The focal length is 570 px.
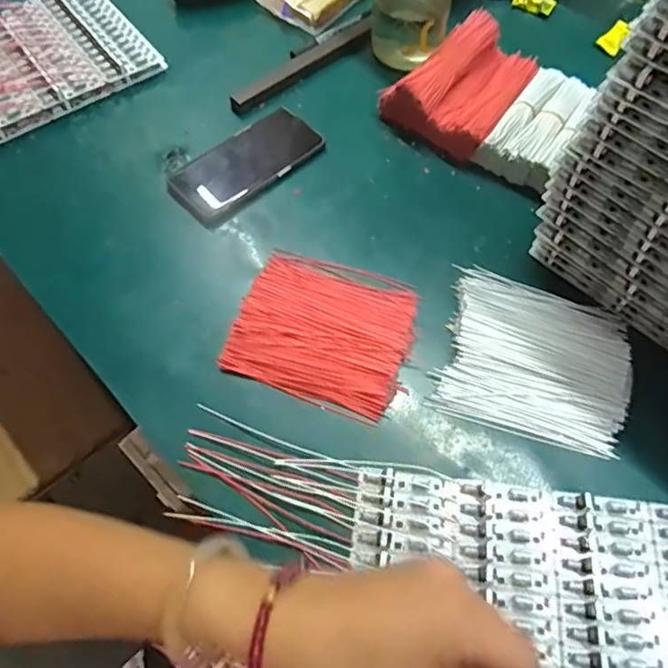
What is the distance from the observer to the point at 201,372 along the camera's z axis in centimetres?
48.8

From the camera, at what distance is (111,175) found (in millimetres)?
586

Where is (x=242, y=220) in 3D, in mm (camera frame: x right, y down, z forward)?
(-92, -114, 571)

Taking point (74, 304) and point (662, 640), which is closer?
point (662, 640)

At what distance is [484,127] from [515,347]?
243mm

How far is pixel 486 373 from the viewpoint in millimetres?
479

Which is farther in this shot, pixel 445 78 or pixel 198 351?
pixel 445 78

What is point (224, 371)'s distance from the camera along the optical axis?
1.604ft

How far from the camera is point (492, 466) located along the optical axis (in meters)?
0.46

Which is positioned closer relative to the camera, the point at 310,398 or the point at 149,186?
the point at 310,398

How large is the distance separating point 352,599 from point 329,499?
0.570 ft

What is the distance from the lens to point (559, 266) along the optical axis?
543mm

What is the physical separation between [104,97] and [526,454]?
23.00 inches

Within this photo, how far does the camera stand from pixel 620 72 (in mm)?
372

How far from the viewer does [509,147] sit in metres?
0.57

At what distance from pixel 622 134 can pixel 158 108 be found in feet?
1.59

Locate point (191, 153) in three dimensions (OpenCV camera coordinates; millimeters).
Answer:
(-153, -194, 607)

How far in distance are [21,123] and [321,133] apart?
322 millimetres

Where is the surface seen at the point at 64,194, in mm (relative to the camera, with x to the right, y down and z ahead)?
(-267, -138, 566)

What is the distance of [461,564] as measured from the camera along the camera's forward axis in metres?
0.42

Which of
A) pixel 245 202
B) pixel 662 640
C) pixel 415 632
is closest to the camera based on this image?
pixel 415 632

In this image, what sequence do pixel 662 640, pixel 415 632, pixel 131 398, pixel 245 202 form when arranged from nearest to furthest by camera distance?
pixel 415 632
pixel 662 640
pixel 131 398
pixel 245 202

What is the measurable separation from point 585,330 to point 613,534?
168mm
